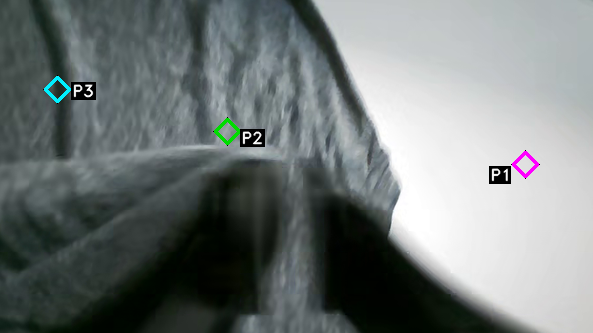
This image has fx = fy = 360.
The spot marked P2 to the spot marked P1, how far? approx. 228mm
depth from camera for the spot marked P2 approx. 214mm
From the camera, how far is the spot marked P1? approx. 283mm
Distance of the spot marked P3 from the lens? approx. 193mm
